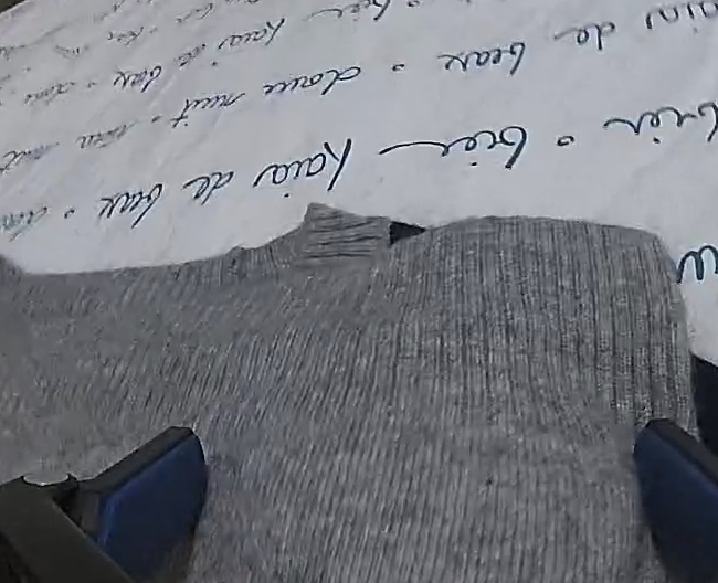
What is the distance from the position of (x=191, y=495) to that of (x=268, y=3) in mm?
364

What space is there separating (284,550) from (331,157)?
0.177 meters

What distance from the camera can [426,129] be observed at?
27.2 cm

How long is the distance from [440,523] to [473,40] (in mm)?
231

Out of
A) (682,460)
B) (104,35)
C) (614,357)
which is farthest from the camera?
(104,35)

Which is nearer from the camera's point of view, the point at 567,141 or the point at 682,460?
the point at 682,460

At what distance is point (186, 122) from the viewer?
357 mm

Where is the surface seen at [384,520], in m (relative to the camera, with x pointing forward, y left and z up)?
(0.128, -0.004, -0.036)

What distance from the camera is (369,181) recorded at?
10.27 inches

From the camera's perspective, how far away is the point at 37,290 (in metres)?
0.277

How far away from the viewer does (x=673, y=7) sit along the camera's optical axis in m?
0.273

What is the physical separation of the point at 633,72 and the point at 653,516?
0.178 metres

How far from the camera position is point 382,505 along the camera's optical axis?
0.427 feet

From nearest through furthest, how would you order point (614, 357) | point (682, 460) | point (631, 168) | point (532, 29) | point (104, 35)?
point (682, 460)
point (614, 357)
point (631, 168)
point (532, 29)
point (104, 35)

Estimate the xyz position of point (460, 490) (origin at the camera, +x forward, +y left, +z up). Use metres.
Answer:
(0.127, -0.016, -0.031)

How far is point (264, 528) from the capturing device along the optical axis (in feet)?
0.438

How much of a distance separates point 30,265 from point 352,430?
21.0 cm

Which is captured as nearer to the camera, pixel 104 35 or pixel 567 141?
pixel 567 141

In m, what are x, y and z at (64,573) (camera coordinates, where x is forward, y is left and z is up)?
(0.075, 0.029, -0.028)

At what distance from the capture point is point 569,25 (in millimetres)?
290

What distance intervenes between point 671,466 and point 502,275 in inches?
2.86

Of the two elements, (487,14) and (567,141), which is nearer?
(567,141)

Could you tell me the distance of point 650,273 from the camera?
0.166m
